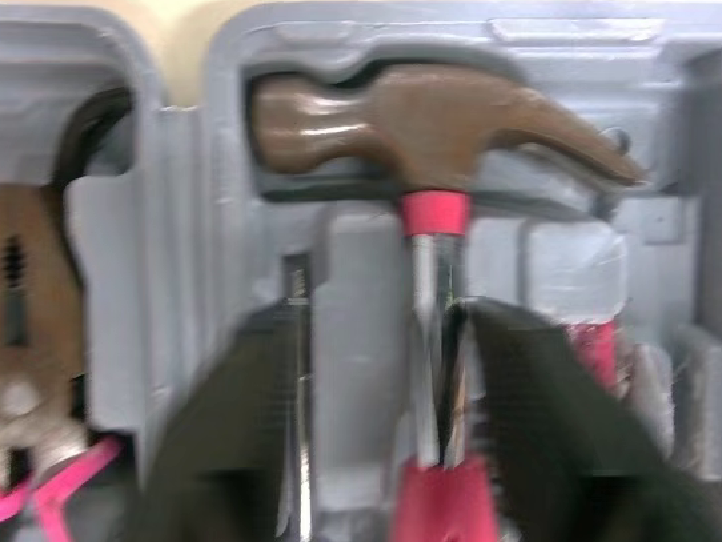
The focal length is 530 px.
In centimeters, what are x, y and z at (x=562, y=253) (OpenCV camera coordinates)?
(4.1, -0.4, 11.0)

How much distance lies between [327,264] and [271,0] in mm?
64

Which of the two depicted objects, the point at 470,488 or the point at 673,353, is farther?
the point at 673,353

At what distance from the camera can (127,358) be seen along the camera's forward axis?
106 millimetres

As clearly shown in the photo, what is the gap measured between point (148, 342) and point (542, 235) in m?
0.084

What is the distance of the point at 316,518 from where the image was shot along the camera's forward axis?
11.4 cm

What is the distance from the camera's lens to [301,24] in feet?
0.342

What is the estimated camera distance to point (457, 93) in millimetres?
107

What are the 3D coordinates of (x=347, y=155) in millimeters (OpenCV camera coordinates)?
(-3, -24, 110)

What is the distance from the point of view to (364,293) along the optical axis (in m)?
0.110

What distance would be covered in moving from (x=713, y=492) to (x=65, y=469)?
5.60 inches

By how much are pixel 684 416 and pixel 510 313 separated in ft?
0.197

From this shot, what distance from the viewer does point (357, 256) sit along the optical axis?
110 millimetres

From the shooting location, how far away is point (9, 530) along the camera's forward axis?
111 mm

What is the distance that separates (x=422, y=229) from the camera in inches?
4.32
